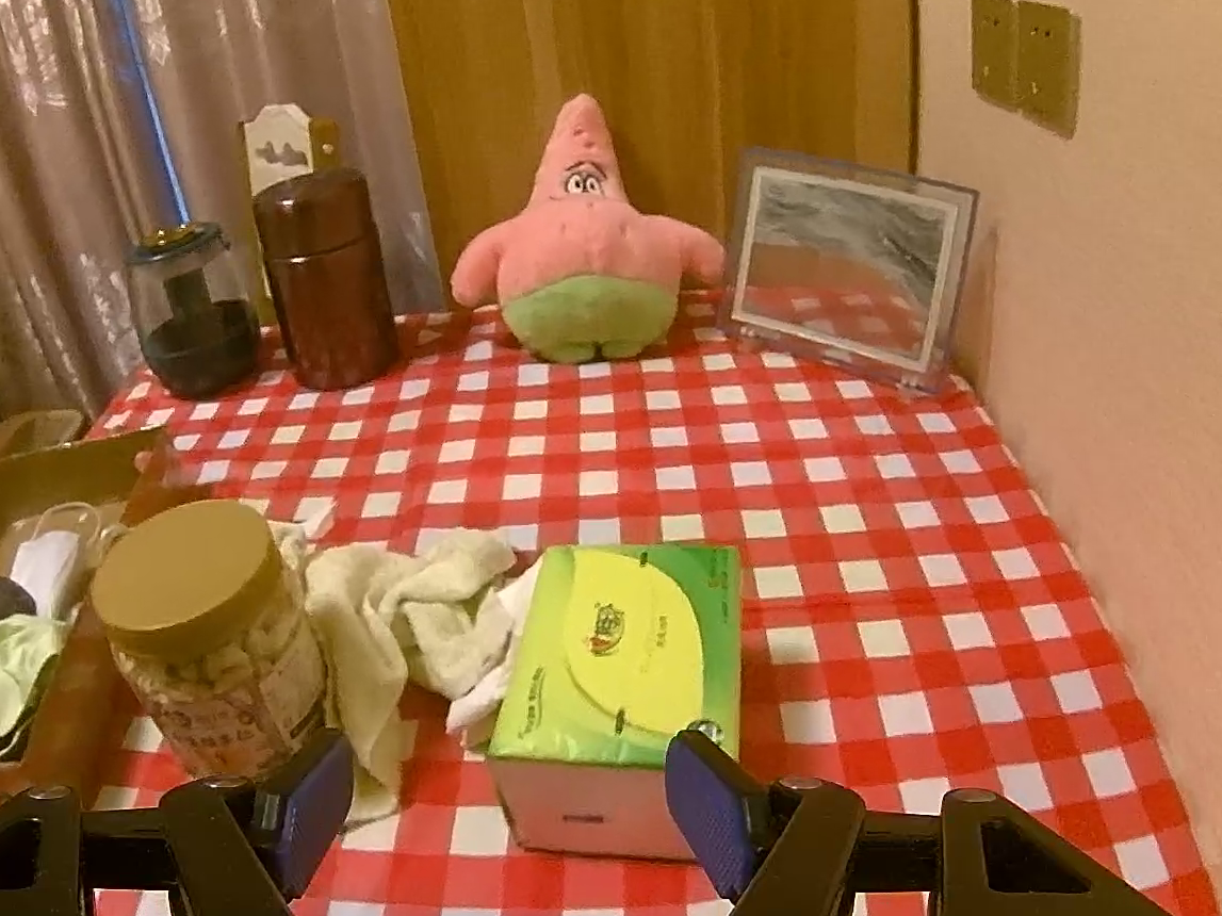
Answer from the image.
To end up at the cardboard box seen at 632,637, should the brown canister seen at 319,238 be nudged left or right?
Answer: Right
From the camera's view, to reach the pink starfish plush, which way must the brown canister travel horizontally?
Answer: Right
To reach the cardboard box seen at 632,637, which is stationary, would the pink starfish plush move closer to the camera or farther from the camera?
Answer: Closer
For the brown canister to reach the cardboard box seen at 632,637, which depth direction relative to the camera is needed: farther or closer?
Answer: Closer
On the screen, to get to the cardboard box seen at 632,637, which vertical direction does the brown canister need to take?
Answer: Down
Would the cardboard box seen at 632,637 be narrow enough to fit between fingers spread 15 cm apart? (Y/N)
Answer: Y
